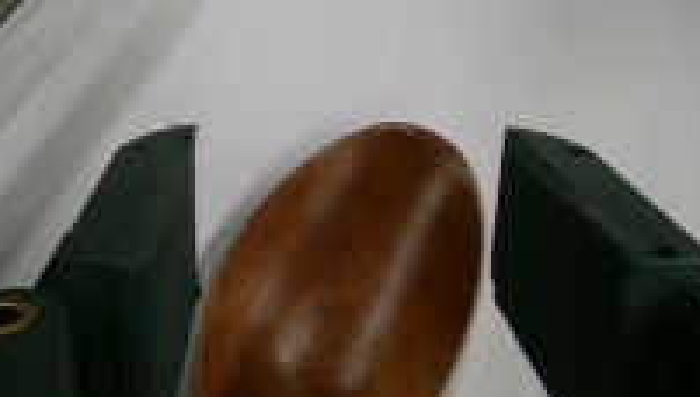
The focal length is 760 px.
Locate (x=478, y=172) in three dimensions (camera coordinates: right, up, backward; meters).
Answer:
(0.027, 0.006, -0.162)

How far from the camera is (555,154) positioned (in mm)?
92

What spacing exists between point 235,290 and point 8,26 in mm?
81

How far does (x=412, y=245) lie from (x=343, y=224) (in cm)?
1.1

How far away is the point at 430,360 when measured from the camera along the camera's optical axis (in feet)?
0.373

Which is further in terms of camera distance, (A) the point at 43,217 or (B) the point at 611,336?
(A) the point at 43,217

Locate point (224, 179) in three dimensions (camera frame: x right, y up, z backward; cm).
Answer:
(-2.4, 0.4, -14.5)

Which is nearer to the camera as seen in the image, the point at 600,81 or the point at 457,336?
the point at 457,336

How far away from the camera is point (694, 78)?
0.194 metres

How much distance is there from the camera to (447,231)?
4.87 inches

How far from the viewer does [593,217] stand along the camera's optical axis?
0.258 feet

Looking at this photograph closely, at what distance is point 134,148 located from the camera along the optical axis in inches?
3.64

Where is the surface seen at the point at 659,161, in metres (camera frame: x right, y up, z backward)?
(0.070, 0.009, -0.178)

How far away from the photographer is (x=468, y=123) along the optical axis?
168 millimetres

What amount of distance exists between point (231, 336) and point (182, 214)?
0.073 ft

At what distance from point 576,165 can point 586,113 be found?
0.313 feet

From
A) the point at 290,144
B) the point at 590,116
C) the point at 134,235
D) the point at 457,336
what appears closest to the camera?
the point at 134,235

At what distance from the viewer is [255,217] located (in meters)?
0.123

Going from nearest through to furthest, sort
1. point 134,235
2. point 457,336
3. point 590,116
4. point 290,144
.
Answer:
1. point 134,235
2. point 457,336
3. point 290,144
4. point 590,116

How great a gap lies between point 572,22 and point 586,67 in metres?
0.014

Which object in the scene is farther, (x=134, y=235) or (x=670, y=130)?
(x=670, y=130)

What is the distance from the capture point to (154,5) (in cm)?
15.9

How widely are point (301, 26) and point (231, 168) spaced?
0.041 meters
